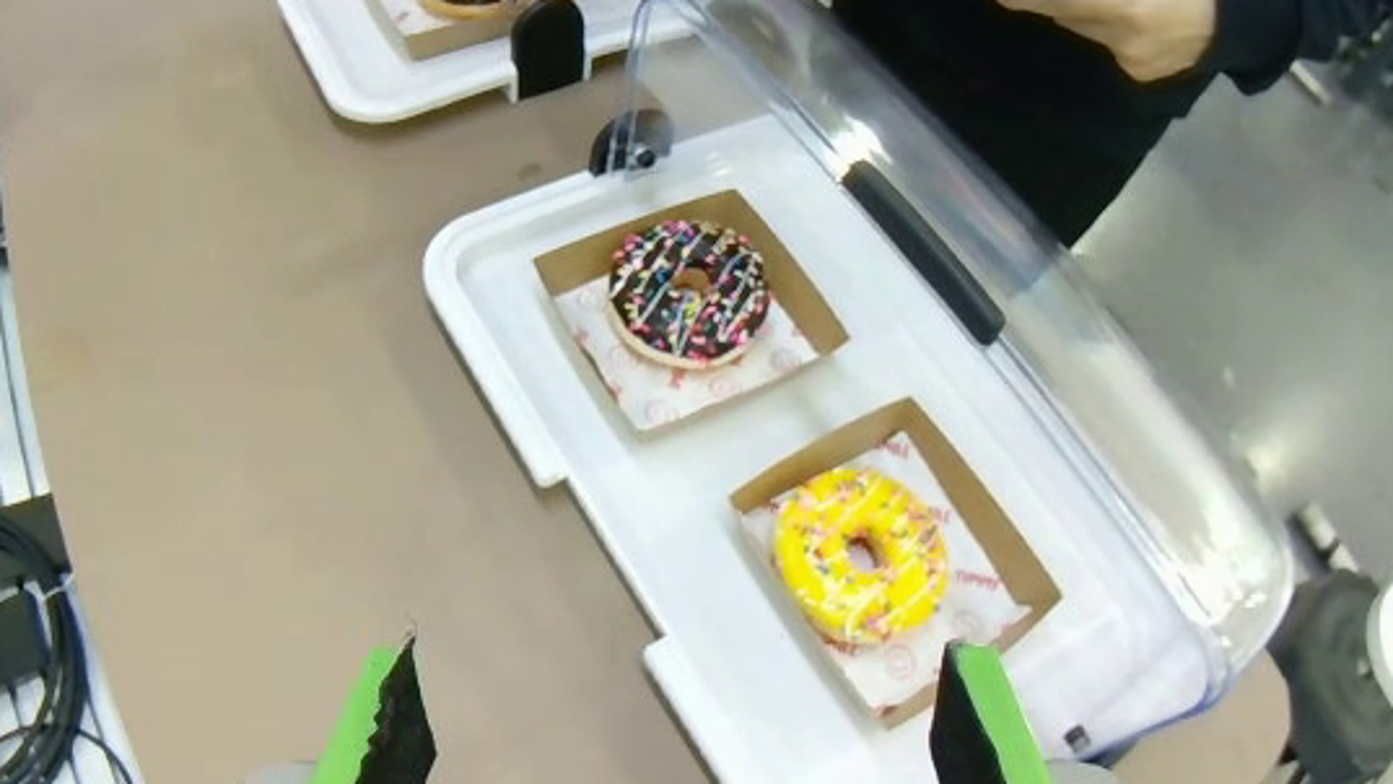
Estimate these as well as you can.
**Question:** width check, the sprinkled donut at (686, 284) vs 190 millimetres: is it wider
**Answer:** No

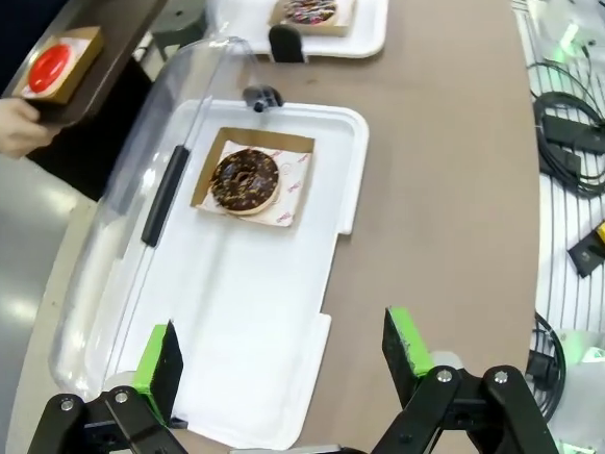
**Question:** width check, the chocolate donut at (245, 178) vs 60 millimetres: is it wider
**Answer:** Yes

